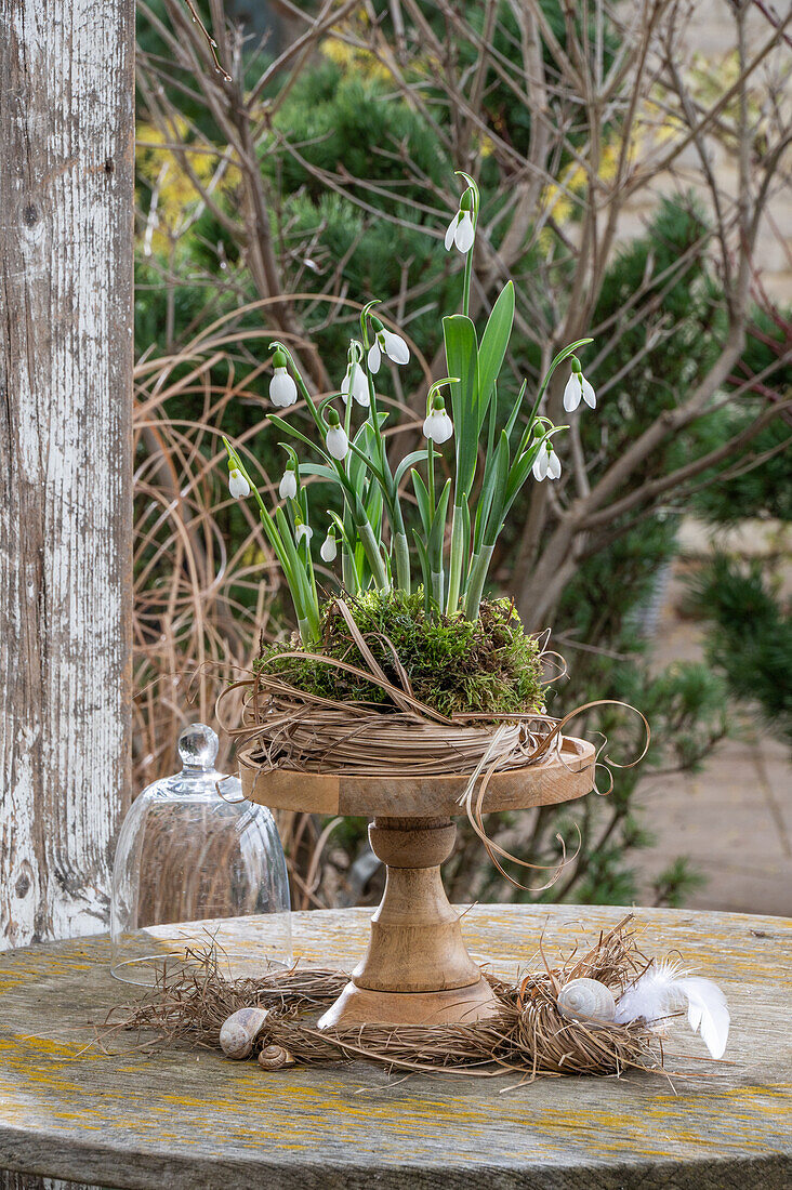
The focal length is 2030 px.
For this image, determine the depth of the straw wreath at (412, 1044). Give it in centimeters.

About 108.6 cm.

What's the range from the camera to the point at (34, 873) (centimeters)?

About 146.9 cm.

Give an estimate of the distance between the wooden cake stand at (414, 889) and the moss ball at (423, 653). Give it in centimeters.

About 13.6 cm.

